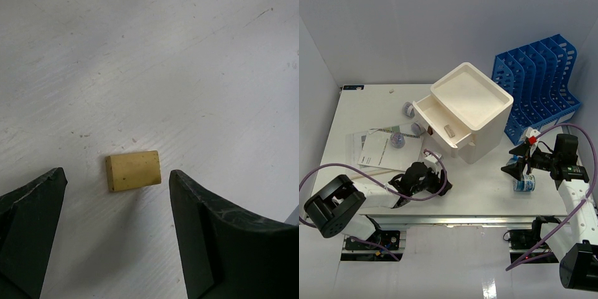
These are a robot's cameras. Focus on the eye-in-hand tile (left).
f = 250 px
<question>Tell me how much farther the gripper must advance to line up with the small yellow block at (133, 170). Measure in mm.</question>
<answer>Roughly 6 mm.</answer>
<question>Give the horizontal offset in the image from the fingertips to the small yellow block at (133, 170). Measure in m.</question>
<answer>It's 0.010 m right.</answer>
